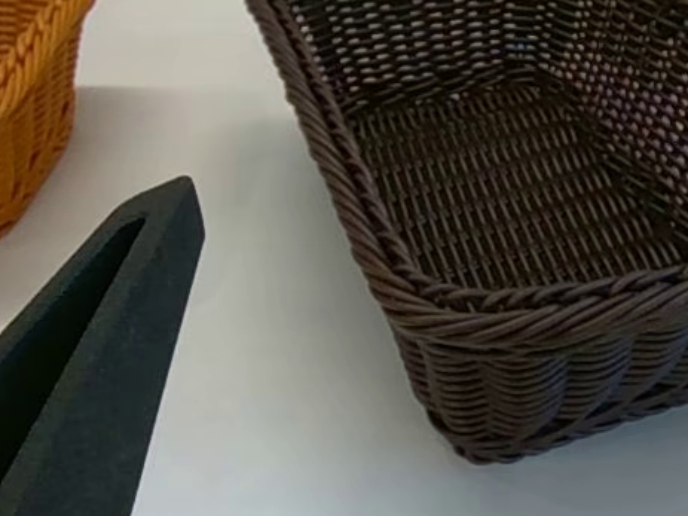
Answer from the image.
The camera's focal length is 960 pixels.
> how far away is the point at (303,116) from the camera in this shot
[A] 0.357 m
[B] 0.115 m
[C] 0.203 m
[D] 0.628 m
[A]
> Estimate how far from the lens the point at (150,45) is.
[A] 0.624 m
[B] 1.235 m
[A]
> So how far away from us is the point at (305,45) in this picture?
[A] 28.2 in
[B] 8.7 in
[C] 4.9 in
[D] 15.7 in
[D]
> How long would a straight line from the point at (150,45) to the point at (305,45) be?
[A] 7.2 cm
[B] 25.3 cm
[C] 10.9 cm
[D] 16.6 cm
[B]
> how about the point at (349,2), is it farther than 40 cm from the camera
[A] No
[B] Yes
[B]
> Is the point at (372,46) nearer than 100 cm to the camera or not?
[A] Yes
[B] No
[A]
